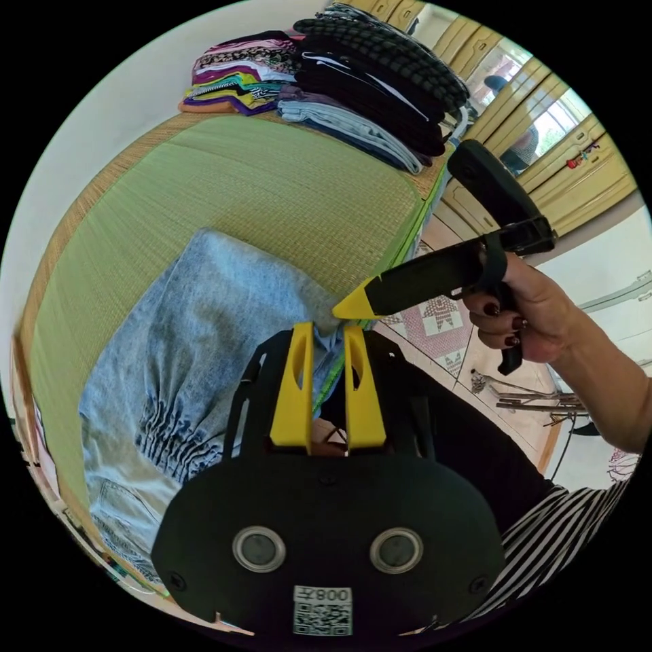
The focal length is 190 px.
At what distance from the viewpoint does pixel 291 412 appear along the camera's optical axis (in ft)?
0.237

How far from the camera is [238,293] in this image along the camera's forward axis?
0.227 meters

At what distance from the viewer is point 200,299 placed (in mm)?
223

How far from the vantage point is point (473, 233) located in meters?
1.214

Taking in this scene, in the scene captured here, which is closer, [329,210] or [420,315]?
[329,210]

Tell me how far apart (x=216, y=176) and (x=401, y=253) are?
1.414 ft

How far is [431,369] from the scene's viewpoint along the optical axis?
1.046m

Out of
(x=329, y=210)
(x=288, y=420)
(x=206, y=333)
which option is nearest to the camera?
(x=288, y=420)

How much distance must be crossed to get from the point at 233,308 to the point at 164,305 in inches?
4.60

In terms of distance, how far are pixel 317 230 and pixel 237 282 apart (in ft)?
0.541

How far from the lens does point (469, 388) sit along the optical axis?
1.100 metres

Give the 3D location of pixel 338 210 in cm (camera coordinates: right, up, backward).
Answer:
(1.6, 23.0, -32.0)

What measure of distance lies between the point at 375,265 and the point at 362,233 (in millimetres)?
69

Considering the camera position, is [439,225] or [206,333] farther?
[439,225]

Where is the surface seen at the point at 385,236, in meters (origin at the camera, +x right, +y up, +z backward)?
(0.104, 0.180, -0.326)

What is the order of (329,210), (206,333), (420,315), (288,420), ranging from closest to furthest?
1. (288,420)
2. (206,333)
3. (329,210)
4. (420,315)

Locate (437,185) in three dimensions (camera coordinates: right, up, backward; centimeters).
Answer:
(31.5, 43.4, -40.9)

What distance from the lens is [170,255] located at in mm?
249

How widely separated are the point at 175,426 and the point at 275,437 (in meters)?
0.227

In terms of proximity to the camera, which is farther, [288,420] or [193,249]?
[193,249]

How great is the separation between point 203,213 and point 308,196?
20.5 cm

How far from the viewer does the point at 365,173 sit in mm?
362

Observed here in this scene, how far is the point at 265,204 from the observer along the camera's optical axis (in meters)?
0.296
